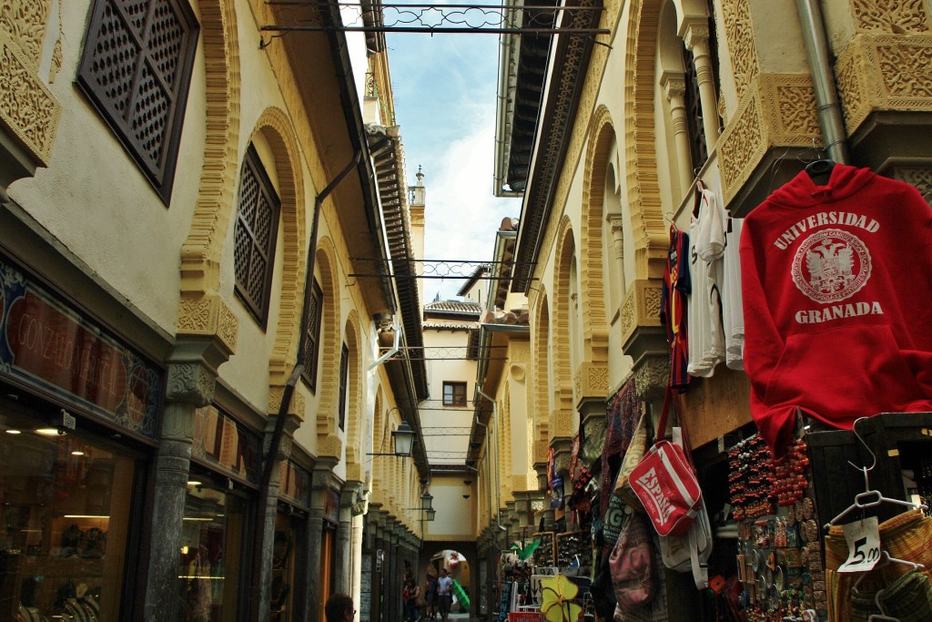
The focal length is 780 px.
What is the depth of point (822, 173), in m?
3.750
